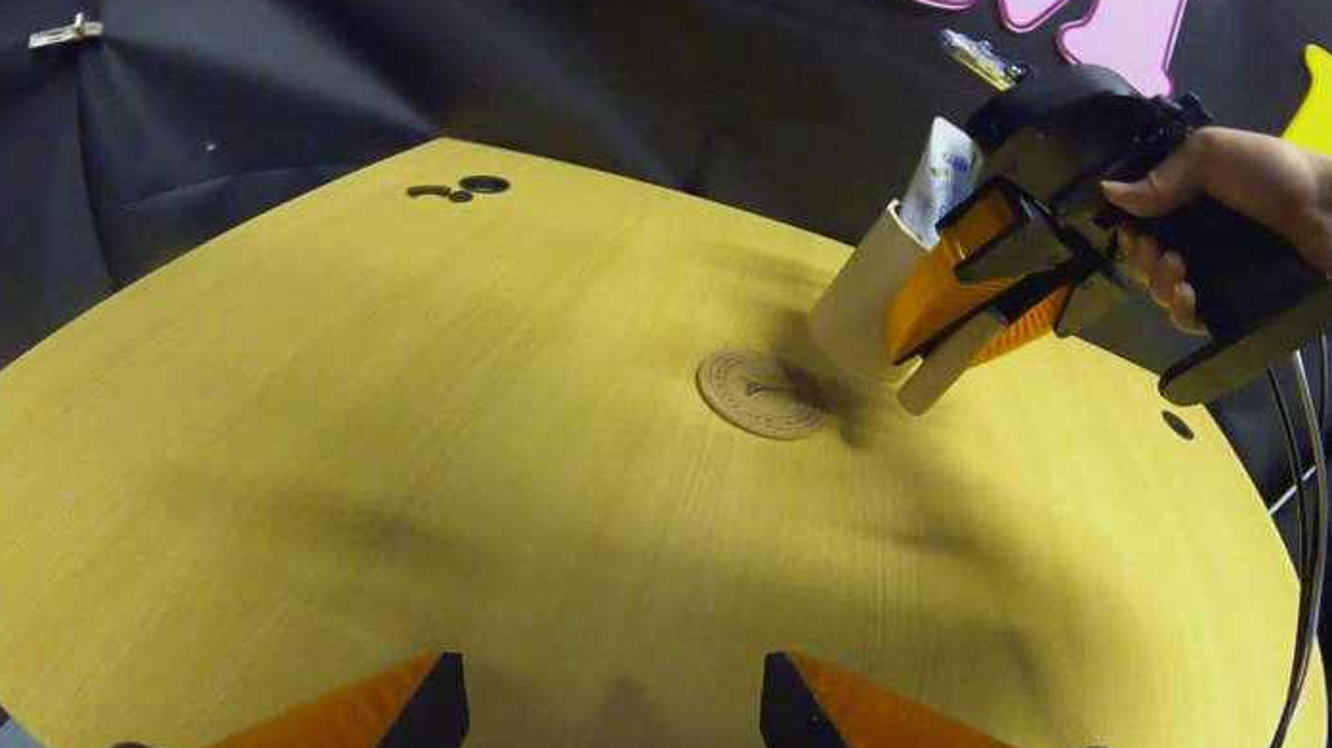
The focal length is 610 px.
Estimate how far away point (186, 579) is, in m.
0.202
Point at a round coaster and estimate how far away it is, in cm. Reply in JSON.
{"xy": [764, 395], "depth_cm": 38.4}
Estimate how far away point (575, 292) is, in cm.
44.5
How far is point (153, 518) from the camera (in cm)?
21.9
